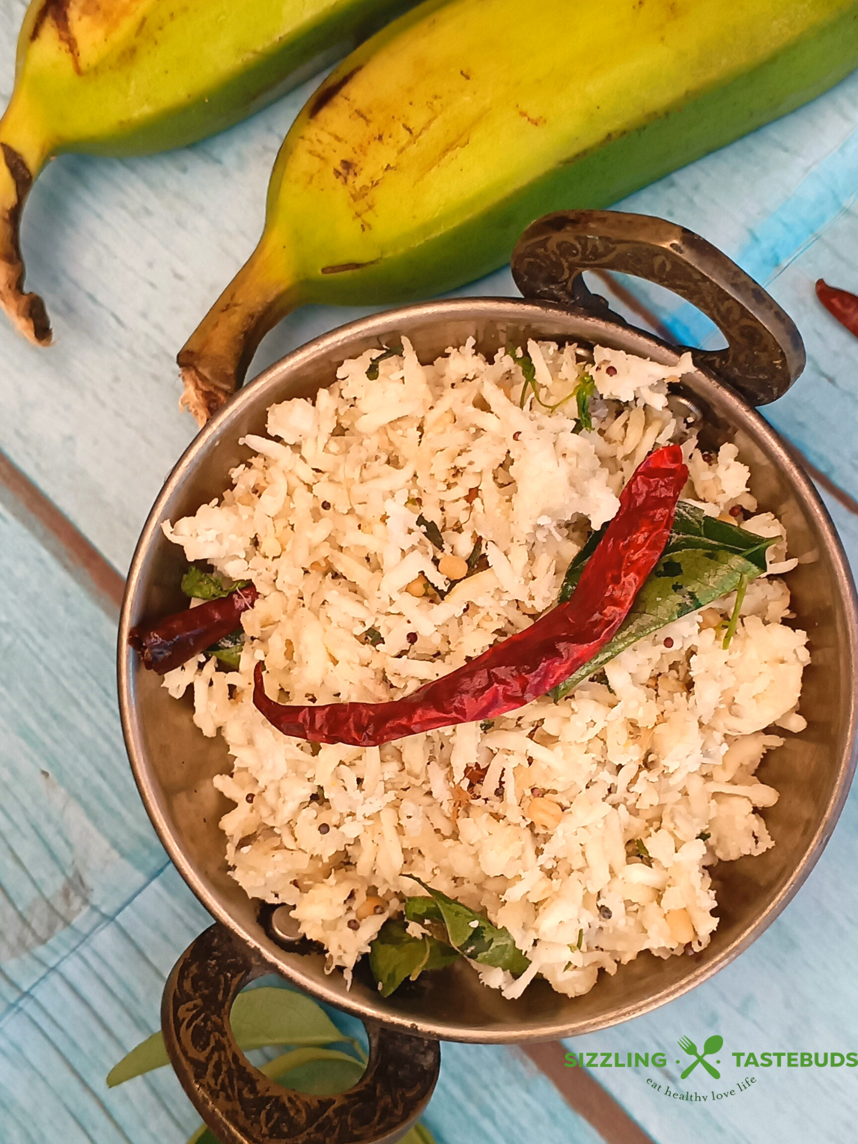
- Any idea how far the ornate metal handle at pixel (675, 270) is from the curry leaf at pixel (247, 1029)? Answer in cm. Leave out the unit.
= 17.3
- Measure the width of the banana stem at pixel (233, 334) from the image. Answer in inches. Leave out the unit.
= 0.5
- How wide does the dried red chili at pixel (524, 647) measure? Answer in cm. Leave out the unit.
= 1.1
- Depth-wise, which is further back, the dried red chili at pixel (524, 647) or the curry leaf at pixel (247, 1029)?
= curry leaf
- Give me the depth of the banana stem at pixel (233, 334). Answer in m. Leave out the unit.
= 0.253
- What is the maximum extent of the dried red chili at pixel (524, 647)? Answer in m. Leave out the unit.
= 0.080
